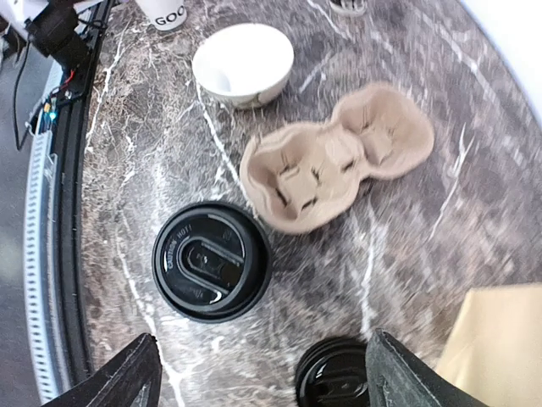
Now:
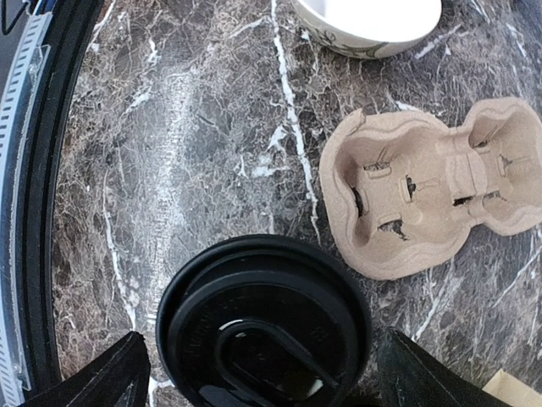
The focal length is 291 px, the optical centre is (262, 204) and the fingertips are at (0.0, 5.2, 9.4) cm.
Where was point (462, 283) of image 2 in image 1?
[389, 228]
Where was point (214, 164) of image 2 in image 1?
[184, 202]
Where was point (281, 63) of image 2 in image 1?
[211, 128]
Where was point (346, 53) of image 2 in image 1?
[247, 107]
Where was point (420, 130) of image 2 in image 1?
[302, 134]
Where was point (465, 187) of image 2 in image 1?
[343, 157]
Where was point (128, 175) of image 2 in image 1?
[131, 226]
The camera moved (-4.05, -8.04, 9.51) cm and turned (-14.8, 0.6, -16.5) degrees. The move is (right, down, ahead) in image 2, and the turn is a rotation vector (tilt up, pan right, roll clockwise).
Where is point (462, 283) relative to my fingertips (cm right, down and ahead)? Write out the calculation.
In image 1: (389, 228)
Lens distortion: too large to triangulate
Depth by eye ≈ 20.4 cm
Right of the camera ≈ 17.3 cm
Down from the camera ≈ 6.9 cm
From the fingertips = (right, down, depth) − fingertips = (17.3, 6.9, 20.4) − (0.0, 5.2, 9.4) = (17.3, 1.7, 11.0) cm
If I closed now, would that point be between the fingertips? no
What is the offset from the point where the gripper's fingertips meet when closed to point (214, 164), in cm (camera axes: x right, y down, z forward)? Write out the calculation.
In image 1: (184, 202)
Lens distortion: small
Without the rotation = (184, 202) rotated by (14.8, -0.6, 16.5) degrees = (192, 102)
Parallax in y = 102 − 164 = -62 px
Pixels from centre = 102 − 204 = -102 px
Depth = (focal length × move down − pixels from centre × move ahead) / parallax = (291 × (-8.04) − (-102) × 9.51) / (-62) = (-2339.64 − (-970.02)) / (-62) = -1369.62 / (-62) = 22.1 cm
Right of the camera = (x − centre x) × depth / focal length = (214 − 262) × 22.1 / 291 = -3.6 cm
Down from the camera = (y − centre y) × depth / focal length = (164 − 204) × 22.1 / 291 = -3.0 cm
From the fingertips = (right, down, depth) − fingertips = (-3.6, -3.0, 22.1) − (0.0, 5.2, 9.4) = (-3.6, -8.2, 12.7) cm
If I closed now, would that point be between the fingertips? no
